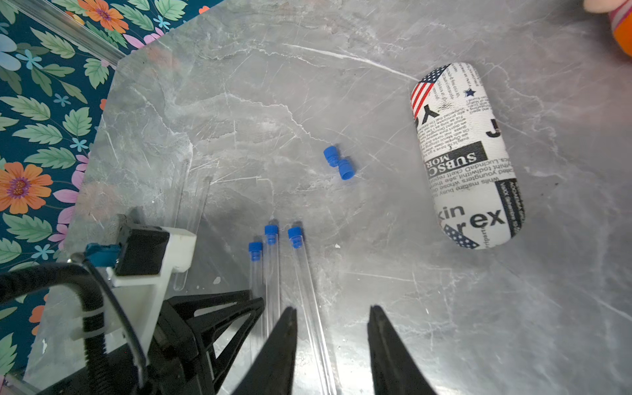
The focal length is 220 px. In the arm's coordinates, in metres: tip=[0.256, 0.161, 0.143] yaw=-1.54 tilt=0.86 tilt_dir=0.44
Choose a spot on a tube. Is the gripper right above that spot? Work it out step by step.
Tube: at (301, 265)
Where the gripper would land: (385, 291)
Error right in the picture ≈ -0.089 m
Error up in the picture ≈ 0.021 m
Picture right, in the arm's axes = (cos(yaw), sin(yaw)) = (cos(-1.54), sin(-1.54)) = (0.031, -1.000)
Picture up, in the arm's axes = (-sin(yaw), cos(yaw)) = (1.000, 0.031)
Move = error right * picture right + error up * picture up = -0.089 * (0.031, -1.000) + 0.021 * (1.000, 0.031) = (0.018, 0.090) m
New position = tip + move = (0.256, 0.161) + (0.018, 0.090) = (0.274, 0.251) m
Distance to move = sqrt(0.018^2 + 0.090^2) = 0.092 m
Lined up (within 0.02 m)? 0.092 >= 0.02, so no
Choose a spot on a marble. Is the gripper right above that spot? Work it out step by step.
Marble: at (271, 81)
Where the gripper would land: (385, 291)
Error right in the picture ≈ -0.155 m
Error up in the picture ≈ 0.279 m
Picture right, in the arm's axes = (cos(yaw), sin(yaw)) = (cos(-1.54), sin(-1.54)) = (0.031, -1.000)
Picture up, in the arm's axes = (-sin(yaw), cos(yaw)) = (1.000, 0.031)
Move = error right * picture right + error up * picture up = -0.155 * (0.031, -1.000) + 0.279 * (1.000, 0.031) = (0.274, 0.164) m
New position = tip + move = (0.256, 0.161) + (0.274, 0.164) = (0.530, 0.325) m
Distance to move = sqrt(0.274^2 + 0.164^2) = 0.319 m
Lined up (within 0.02 m)? 0.319 >= 0.02, so no
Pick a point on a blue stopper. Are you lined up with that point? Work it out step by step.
Blue stopper: at (330, 152)
Where the gripper would land: (385, 291)
Error right in the picture ≈ -0.050 m
Error up in the picture ≈ 0.138 m
Picture right, in the arm's axes = (cos(yaw), sin(yaw)) = (cos(-1.54), sin(-1.54)) = (0.031, -1.000)
Picture up, in the arm's axes = (-sin(yaw), cos(yaw)) = (1.000, 0.031)
Move = error right * picture right + error up * picture up = -0.050 * (0.031, -1.000) + 0.138 * (1.000, 0.031) = (0.136, 0.054) m
New position = tip + move = (0.256, 0.161) + (0.136, 0.054) = (0.392, 0.215) m
Distance to move = sqrt(0.136^2 + 0.054^2) = 0.146 m
Lined up (within 0.02 m)? 0.146 >= 0.02, so no
